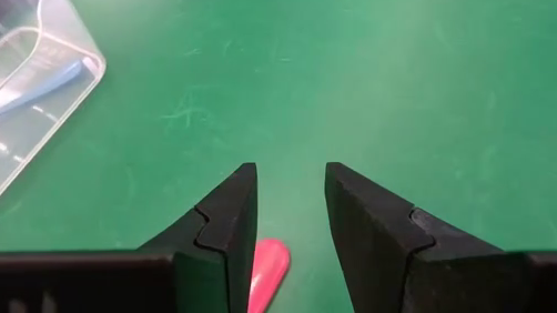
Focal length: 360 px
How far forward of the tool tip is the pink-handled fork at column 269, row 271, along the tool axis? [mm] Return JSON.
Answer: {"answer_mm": 45}
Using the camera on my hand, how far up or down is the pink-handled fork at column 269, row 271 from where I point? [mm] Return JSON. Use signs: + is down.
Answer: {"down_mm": 78}
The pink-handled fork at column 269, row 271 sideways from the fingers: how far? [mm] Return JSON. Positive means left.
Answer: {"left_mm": 5}
